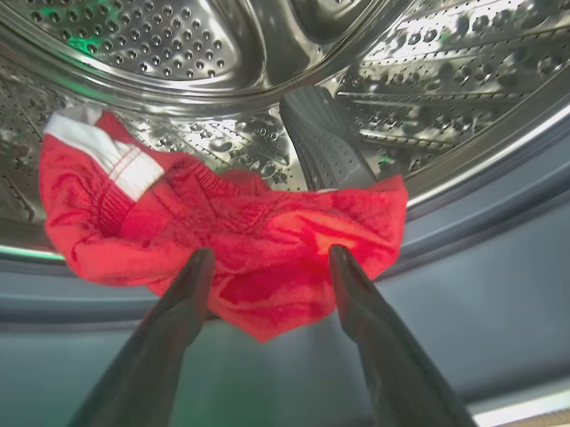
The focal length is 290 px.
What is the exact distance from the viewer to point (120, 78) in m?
0.302

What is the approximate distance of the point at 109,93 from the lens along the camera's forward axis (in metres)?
0.298

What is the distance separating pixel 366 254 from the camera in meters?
0.131

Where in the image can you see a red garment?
[158, 225]

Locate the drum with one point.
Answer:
(158,41)

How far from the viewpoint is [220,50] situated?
1.052ft

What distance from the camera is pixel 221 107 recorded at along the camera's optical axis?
351 millimetres

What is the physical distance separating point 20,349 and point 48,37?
28.2 centimetres

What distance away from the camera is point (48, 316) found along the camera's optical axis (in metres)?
0.124

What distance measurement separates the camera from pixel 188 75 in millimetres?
330

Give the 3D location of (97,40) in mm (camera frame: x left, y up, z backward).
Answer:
(188, 174, -271)

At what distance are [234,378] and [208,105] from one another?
0.309m

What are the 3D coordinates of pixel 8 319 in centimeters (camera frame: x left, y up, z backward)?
(11.9, -4.6, -11.5)

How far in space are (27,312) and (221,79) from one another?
1.000 feet

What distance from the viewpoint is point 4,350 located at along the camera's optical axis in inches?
4.31
